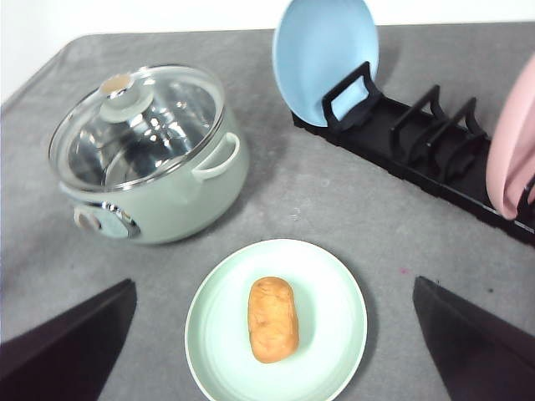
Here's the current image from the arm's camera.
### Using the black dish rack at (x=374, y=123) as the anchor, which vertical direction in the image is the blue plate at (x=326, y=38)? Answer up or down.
up

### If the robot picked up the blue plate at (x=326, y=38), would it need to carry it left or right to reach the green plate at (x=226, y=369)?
left

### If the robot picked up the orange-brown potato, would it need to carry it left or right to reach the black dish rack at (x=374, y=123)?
right

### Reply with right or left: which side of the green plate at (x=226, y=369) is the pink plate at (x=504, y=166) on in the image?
right

